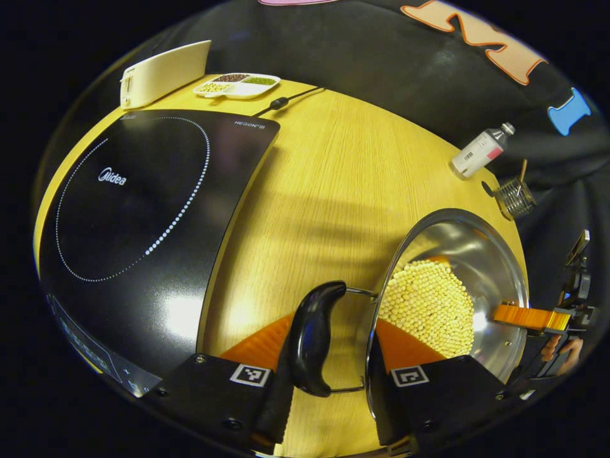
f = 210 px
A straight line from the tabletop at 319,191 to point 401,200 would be 0.117m long.
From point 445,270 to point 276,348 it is 0.206m.
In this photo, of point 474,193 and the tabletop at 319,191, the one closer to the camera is the tabletop at 319,191.
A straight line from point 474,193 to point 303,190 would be 0.392m long.
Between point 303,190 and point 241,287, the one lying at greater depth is point 303,190.
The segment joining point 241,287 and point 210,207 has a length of 0.078m.
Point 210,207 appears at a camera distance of 0.132m.
